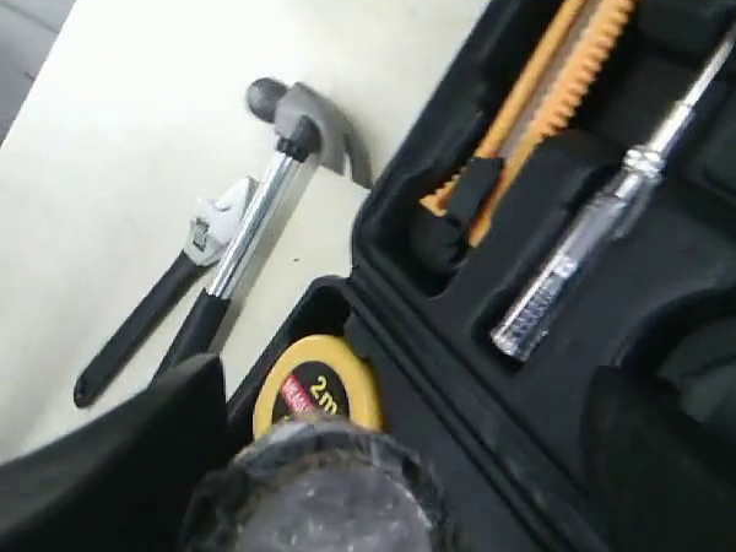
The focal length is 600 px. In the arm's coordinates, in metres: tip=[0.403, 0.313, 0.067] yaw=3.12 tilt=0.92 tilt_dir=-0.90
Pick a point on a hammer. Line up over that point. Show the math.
Hammer: pixel (264, 205)
Going straight down, the gripper lands at: (532, 431)
Error right in the image ~ -0.151 m
Error up in the image ~ 0.110 m
Image right, in the arm's axes = (cos(yaw), sin(yaw)) = (cos(3.12), sin(3.12)) = (-1.000, 0.022)
Image up, in the arm's axes = (-sin(yaw), cos(yaw)) = (-0.022, -1.000)
Move = error right * image right + error up * image up = -0.151 * (-1.000, 0.022) + 0.110 * (-0.022, -1.000) = (0.149, -0.113) m
New position = tip + move = (0.403, 0.313) + (0.149, -0.113) = (0.552, 0.200) m
Distance to move = sqrt(0.149**2 + (-0.113)**2) = 0.187 m
Lined up before the move (within 0.02 m)? 0.187 >= 0.02, so no
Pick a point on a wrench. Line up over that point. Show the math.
Wrench: pixel (155, 312)
Going straight down, the gripper lands at: (532, 431)
Error right in the image ~ -0.242 m
Error up in the image ~ 0.066 m
Image right, in the arm's axes = (cos(yaw), sin(yaw)) = (cos(3.12), sin(3.12)) = (-1.000, 0.022)
Image up, in the arm's axes = (-sin(yaw), cos(yaw)) = (-0.022, -1.000)
Move = error right * image right + error up * image up = -0.242 * (-1.000, 0.022) + 0.066 * (-0.022, -1.000) = (0.241, -0.071) m
New position = tip + move = (0.403, 0.313) + (0.241, -0.071) = (0.644, 0.242) m
Distance to move = sqrt(0.241**2 + (-0.071)**2) = 0.251 m
Lined up before the move (within 0.02 m)? 0.251 >= 0.02, so no
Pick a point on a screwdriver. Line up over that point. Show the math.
Screwdriver: pixel (590, 234)
Going straight down, the gripper lands at: (532, 431)
Error right in the image ~ 0.019 m
Error up in the image ~ 0.053 m
Image right, in the arm's axes = (cos(yaw), sin(yaw)) = (cos(3.12), sin(3.12)) = (-1.000, 0.022)
Image up, in the arm's axes = (-sin(yaw), cos(yaw)) = (-0.022, -1.000)
Move = error right * image right + error up * image up = 0.019 * (-1.000, 0.022) + 0.053 * (-0.022, -1.000) = (-0.020, -0.053) m
New position = tip + move = (0.403, 0.313) + (-0.020, -0.053) = (0.383, 0.260) m
Distance to move = sqrt((-0.020)**2 + (-0.053)**2) = 0.057 m
Lined up before the move (within 0.02 m)? 0.057 >= 0.02, so no
